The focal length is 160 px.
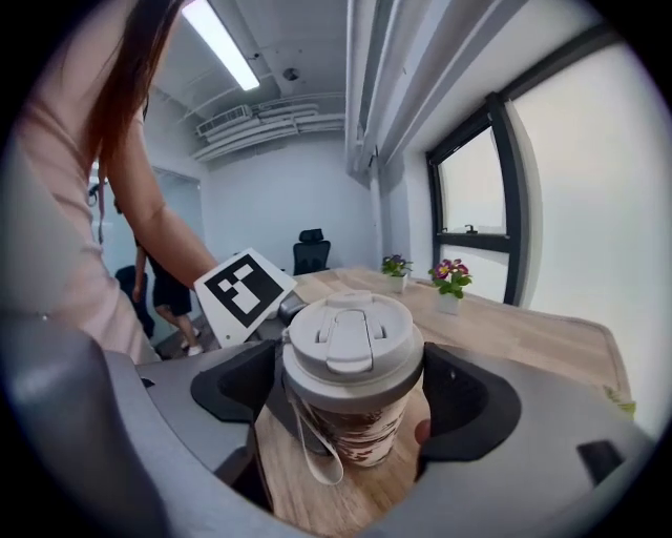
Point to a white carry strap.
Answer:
(310, 447)

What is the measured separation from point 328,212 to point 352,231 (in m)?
0.500

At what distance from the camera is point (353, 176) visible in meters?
2.368

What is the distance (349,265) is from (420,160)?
5.941 ft

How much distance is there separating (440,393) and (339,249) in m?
2.573

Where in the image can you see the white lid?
(352,336)

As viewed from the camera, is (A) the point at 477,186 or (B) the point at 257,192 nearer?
(A) the point at 477,186

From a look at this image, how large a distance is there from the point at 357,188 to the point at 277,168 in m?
1.410

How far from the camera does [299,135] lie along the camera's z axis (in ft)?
7.278

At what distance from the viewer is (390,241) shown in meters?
2.241

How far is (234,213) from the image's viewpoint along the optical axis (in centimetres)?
246.4

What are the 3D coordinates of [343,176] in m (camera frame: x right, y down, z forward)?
(0.008, -1.487, 2.368)

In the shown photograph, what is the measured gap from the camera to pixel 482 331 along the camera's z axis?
0.293 m

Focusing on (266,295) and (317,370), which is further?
(266,295)

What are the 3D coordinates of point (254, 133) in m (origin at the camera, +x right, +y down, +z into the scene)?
(-1.416, -2.131, 1.886)

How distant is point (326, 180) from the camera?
93.73 inches

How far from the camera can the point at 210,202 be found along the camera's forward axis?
240.2 cm

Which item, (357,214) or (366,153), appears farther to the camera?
(357,214)

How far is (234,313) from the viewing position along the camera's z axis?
0.125 metres
